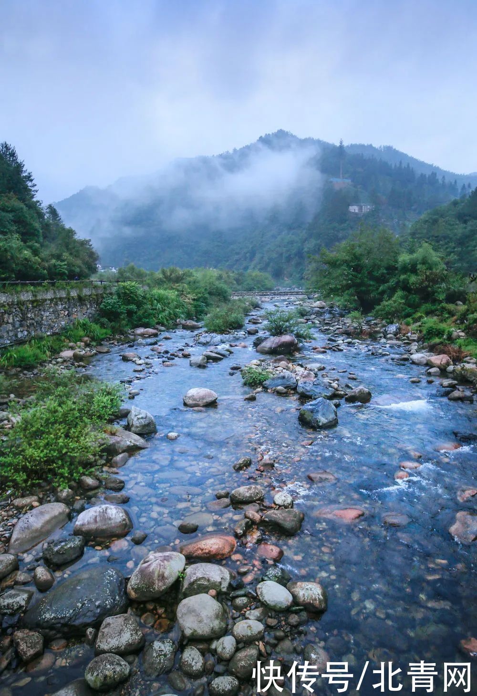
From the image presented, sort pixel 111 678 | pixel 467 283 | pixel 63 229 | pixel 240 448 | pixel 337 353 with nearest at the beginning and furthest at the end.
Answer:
pixel 111 678 → pixel 240 448 → pixel 337 353 → pixel 467 283 → pixel 63 229

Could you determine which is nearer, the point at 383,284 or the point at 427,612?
the point at 427,612

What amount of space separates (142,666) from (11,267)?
752 inches

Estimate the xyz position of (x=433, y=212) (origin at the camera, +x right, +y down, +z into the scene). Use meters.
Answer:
(24.87, -17.19, 45.09)

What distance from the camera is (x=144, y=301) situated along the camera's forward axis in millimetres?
20062

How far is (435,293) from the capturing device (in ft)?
55.6

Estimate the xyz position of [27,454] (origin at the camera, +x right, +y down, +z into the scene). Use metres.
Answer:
(-2.72, 1.38, 4.58)

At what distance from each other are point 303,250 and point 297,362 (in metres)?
70.5

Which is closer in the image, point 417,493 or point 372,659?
point 372,659

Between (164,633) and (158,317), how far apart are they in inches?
722

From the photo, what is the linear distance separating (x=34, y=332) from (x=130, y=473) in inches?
390

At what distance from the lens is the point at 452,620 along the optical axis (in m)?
3.04

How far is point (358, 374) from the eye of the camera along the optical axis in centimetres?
1059

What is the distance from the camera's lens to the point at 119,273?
29.8 meters

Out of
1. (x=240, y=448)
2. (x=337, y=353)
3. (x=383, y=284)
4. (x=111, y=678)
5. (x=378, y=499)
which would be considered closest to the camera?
(x=111, y=678)

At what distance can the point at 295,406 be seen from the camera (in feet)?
26.4

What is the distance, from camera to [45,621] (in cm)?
288

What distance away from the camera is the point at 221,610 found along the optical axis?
2998 millimetres

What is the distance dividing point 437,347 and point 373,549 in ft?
34.6

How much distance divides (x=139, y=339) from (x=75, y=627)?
14.4 m

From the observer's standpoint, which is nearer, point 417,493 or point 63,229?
point 417,493

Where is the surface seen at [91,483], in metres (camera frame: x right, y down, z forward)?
(-2.01, 1.84, 4.84)

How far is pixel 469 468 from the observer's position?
17.7 ft
